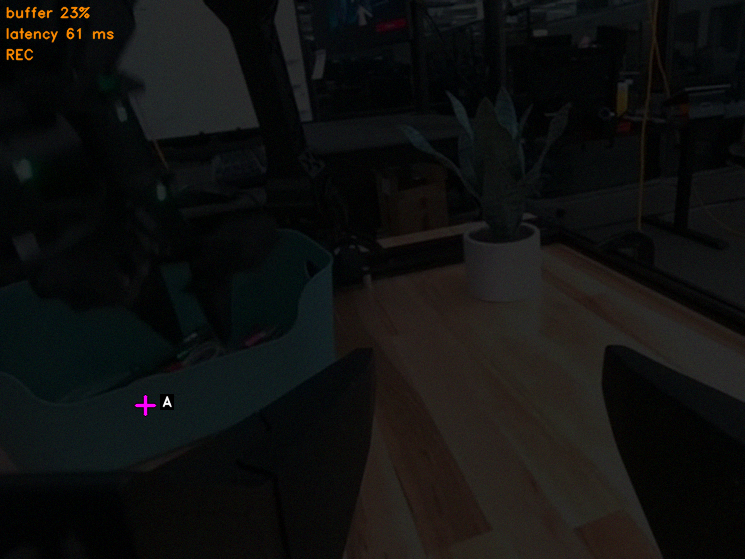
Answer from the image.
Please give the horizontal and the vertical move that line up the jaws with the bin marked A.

left by 9.2 in; down by 6.4 in

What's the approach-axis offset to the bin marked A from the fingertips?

8.4 in

